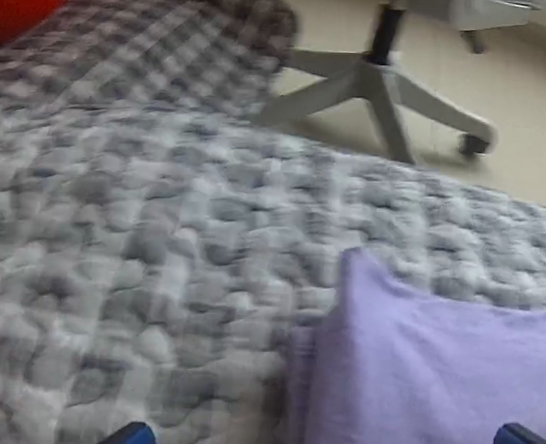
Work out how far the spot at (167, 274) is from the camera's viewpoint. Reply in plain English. That's 21.3 centimeters.
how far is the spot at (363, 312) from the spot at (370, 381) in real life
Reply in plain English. Just about 2.4 centimeters.
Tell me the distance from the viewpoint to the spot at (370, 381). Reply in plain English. About 15.8 centimeters.
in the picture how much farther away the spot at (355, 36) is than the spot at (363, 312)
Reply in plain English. That's about 128.3 centimeters.
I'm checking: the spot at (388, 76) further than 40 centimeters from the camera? Yes.
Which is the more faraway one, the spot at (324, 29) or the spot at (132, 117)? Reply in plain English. The spot at (324, 29) is deeper.
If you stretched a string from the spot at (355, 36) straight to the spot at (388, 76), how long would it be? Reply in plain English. About 56.6 centimeters.
